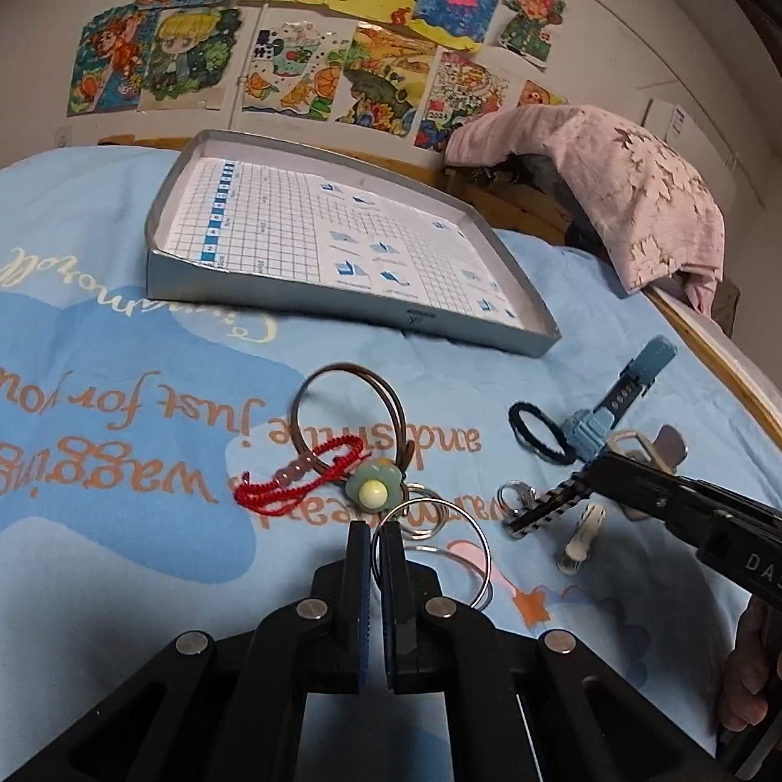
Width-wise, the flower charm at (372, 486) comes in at 2.2 cm.
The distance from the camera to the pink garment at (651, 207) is 45.0 cm.
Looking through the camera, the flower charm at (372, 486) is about 15.6 cm away.
